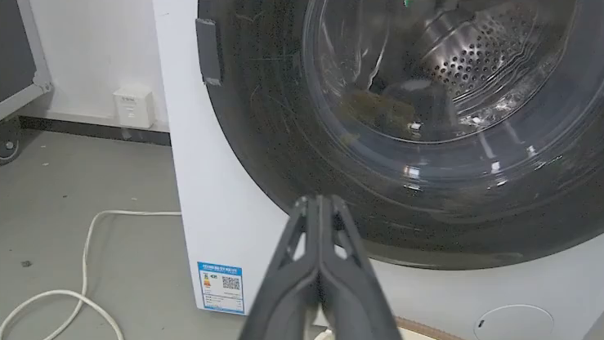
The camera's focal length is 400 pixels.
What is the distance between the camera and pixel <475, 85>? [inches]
17.1 in
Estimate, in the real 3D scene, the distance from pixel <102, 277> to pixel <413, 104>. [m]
0.648 m
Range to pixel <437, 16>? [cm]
40.4 cm
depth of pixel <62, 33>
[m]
1.070 m
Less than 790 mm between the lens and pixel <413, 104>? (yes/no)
yes
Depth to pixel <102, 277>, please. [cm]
75.9 cm
